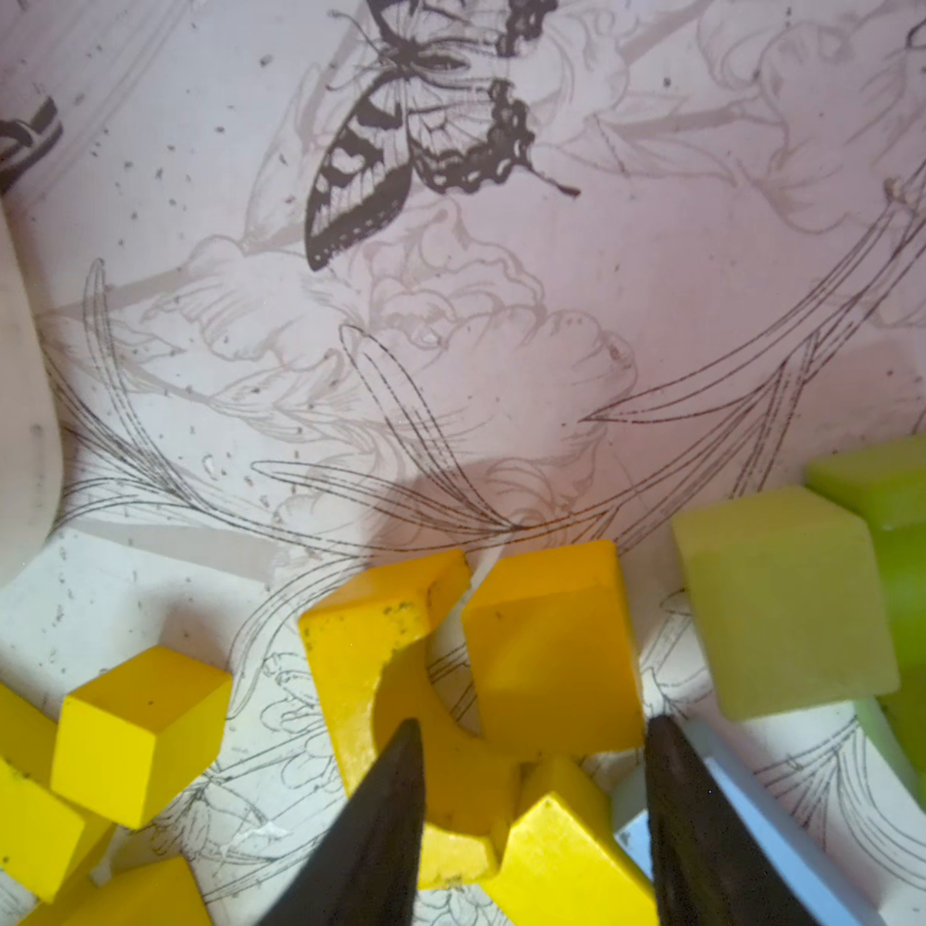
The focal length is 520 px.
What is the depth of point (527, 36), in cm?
11.5
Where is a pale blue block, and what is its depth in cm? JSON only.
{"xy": [806, 870], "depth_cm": 10.8}
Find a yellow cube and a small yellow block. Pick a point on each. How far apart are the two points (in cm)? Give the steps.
Yellow cube: at (549, 634), depth ~ 9.5 cm
Small yellow block: at (143, 721), depth ~ 12.0 cm
Offset in the image plane ~ 9.7 cm
Depth offset = 12.0 - 9.5 = 2.5 cm
Distance = sqrt(offset in the image plane**2 + depth offset**2) = sqrt(9.7**2 + 2.5**2) = 10.0 cm
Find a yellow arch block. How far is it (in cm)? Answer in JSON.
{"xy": [370, 625], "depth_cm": 10.3}
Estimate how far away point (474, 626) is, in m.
0.098
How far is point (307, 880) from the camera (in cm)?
6.3
